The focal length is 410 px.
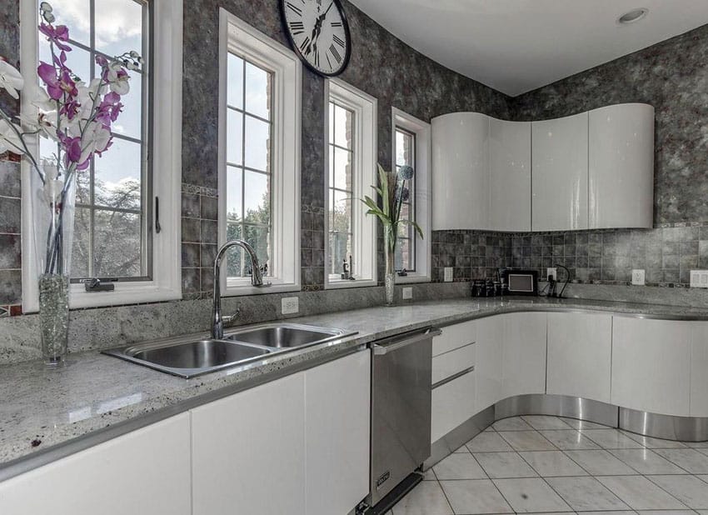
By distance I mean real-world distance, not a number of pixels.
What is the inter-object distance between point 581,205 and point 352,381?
2504mm

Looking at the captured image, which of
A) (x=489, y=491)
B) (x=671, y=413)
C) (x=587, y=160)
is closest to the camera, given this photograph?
(x=489, y=491)

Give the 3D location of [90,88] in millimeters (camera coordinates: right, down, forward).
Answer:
(-741, -474, 1164)

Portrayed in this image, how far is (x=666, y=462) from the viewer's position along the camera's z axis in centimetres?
227

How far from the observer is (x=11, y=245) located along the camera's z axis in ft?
4.21

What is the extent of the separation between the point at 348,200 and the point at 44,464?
2245 millimetres

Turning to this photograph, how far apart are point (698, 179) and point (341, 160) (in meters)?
2.49

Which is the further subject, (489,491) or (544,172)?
(544,172)

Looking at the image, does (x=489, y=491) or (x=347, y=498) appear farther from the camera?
(x=489, y=491)

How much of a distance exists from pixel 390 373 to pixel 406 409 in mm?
247

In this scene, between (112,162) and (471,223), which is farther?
(471,223)

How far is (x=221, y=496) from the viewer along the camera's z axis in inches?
44.6

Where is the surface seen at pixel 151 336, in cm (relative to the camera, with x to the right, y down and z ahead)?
(-79, 31, 161)

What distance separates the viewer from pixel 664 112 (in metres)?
3.04

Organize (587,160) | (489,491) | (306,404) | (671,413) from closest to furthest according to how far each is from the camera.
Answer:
(306,404)
(489,491)
(671,413)
(587,160)

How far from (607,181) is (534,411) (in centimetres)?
176

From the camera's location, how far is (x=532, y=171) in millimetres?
3410

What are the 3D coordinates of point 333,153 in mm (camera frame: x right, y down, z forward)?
(-135, -685, 2732)

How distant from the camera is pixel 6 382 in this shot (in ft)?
3.46

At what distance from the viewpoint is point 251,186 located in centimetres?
222

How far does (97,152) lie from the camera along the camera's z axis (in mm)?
1226

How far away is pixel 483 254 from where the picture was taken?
377 centimetres

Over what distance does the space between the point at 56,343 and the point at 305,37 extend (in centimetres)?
194
